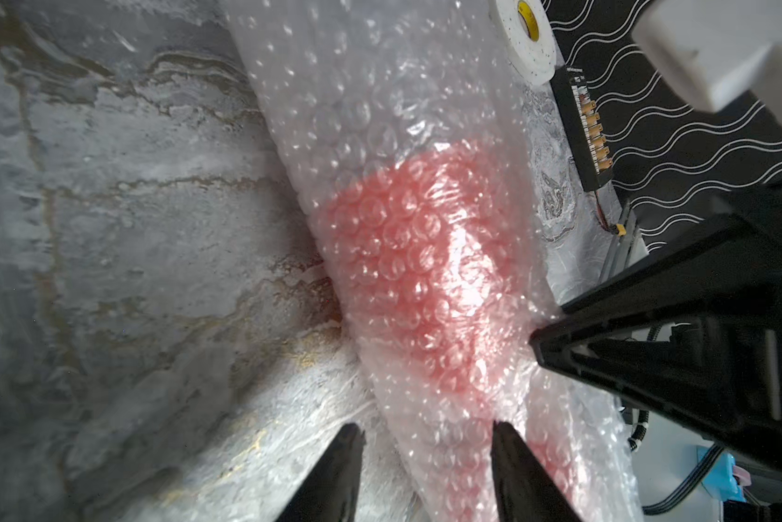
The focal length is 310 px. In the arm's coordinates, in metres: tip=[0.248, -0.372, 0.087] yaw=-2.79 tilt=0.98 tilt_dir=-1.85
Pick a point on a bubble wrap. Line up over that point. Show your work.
Bubble wrap: at (407, 201)
Spot straight below the gripper: (328, 416)
Error right in the picture: about -0.006 m, after correcting for the viewing angle (in raw pixels, the point is right of the landing spot)
Error up in the picture: about 0.076 m
Picture right, in the arm's axes = (cos(yaw), sin(yaw)) = (cos(-2.79), sin(-2.79)) = (-0.939, -0.344)
Picture up, in the arm's axes = (-sin(yaw), cos(yaw)) = (0.344, -0.939)
Move = error right * picture right + error up * picture up = -0.006 * (-0.939, -0.344) + 0.076 * (0.344, -0.939) = (0.032, -0.069) m
Target = tip + move = (0.248, -0.372) + (0.032, -0.069) = (0.280, -0.441) m
Length of the move = sqrt(0.032^2 + (-0.069)^2) = 0.076 m
Lined up already (within 0.02 m)? 0.076 >= 0.02, so no
